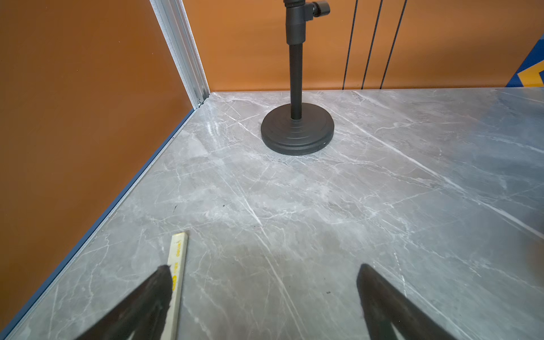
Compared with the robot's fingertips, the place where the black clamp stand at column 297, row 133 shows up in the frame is higher.
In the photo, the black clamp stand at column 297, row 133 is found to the right of the gripper.
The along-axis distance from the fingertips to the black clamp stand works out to 20 centimetres.
